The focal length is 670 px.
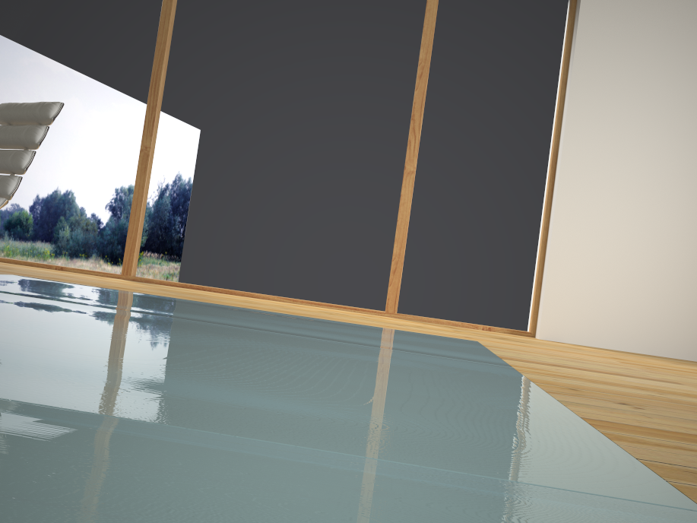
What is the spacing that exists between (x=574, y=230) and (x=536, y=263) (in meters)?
0.34

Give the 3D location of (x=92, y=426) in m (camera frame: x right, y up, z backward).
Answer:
(-0.30, -0.19, -0.79)

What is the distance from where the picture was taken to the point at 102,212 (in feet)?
15.8

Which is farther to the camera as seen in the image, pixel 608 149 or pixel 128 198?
pixel 128 198

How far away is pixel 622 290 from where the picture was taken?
4342 mm

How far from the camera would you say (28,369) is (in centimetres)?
108

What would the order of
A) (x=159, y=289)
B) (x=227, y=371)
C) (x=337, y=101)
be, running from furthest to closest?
(x=337, y=101) → (x=159, y=289) → (x=227, y=371)

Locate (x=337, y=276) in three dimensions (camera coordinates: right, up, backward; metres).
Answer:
(-0.08, -0.10, -4.65)

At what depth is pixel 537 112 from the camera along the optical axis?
4581 millimetres

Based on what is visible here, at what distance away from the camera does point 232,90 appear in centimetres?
477

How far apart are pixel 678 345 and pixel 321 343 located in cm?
309

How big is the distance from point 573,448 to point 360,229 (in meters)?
3.66

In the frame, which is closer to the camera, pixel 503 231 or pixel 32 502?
pixel 32 502

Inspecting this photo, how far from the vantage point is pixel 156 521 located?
21.0 inches

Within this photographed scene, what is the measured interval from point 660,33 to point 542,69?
2.52 ft

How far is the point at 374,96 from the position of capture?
4681 mm

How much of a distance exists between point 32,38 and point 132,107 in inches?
36.8

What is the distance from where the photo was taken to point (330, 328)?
2.81m

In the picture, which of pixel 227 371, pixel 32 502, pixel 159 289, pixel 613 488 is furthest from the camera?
pixel 159 289

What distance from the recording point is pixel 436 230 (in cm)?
461

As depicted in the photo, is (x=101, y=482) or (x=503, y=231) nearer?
(x=101, y=482)

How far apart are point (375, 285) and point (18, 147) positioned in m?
2.35

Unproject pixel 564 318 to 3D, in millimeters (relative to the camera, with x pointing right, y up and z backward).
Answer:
(1396, -366, -4366)
